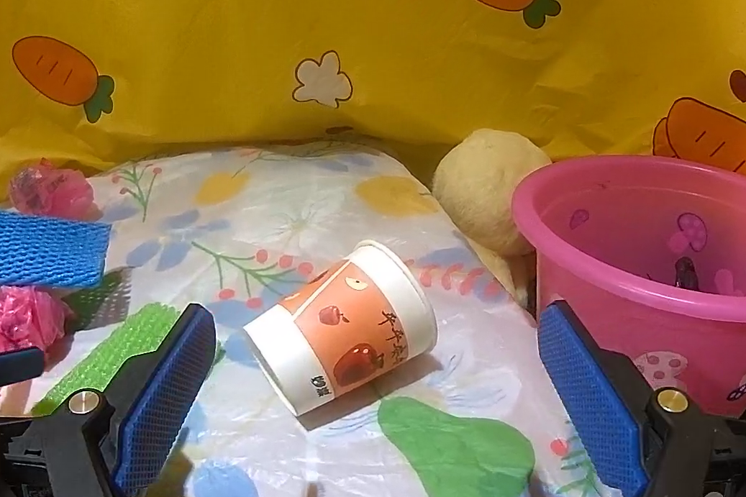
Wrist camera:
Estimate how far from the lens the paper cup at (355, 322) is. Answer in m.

Roughly 0.198 metres from the viewpoint.

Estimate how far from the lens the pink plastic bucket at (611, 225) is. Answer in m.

Roughly 0.345 metres from the viewpoint.

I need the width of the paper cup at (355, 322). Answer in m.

I'd say 0.057 metres.

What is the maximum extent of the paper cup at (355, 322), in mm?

Around 84 millimetres, longest side.

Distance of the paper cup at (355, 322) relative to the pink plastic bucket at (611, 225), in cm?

They're about 26.1 centimetres apart.

